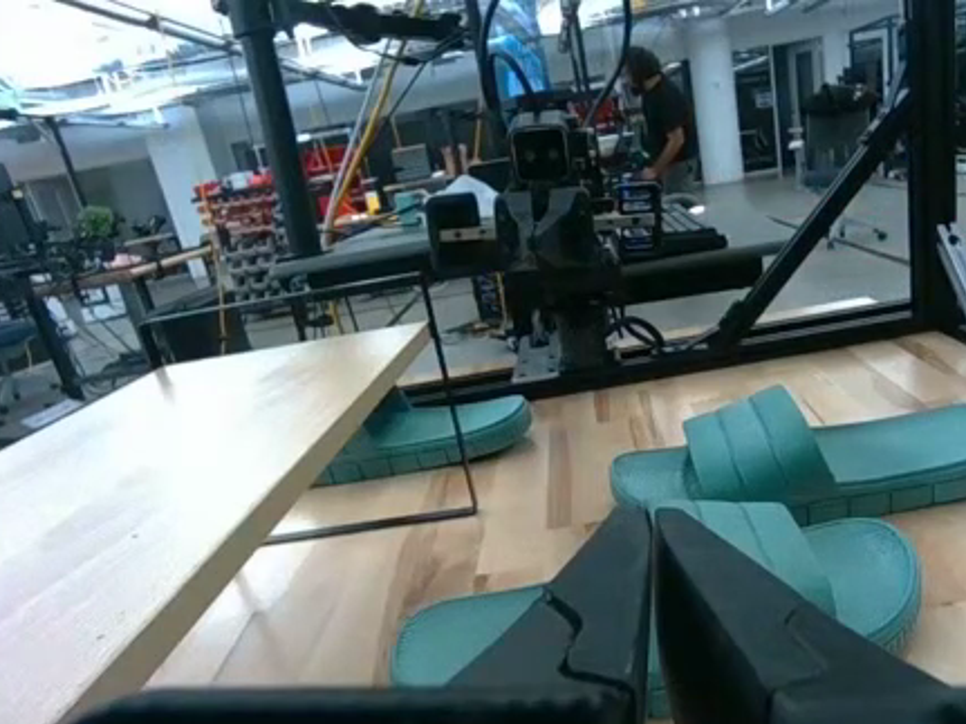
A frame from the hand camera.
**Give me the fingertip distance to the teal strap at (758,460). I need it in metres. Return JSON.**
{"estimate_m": 0.389}

